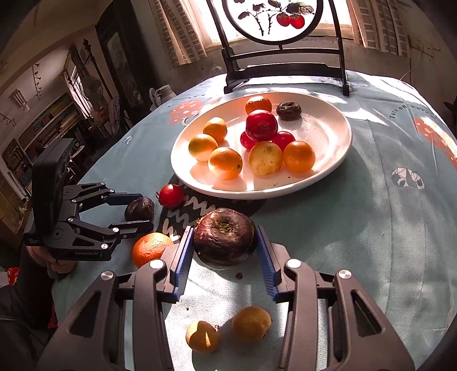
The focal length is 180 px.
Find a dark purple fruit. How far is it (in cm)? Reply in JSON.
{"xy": [224, 233], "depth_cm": 10.6}
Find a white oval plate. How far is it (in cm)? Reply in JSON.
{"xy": [322, 125], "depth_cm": 22.6}
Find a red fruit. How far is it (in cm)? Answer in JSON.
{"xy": [260, 123], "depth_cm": 18.2}
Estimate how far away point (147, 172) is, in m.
0.293
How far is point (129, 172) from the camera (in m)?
0.316
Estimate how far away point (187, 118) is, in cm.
40.9
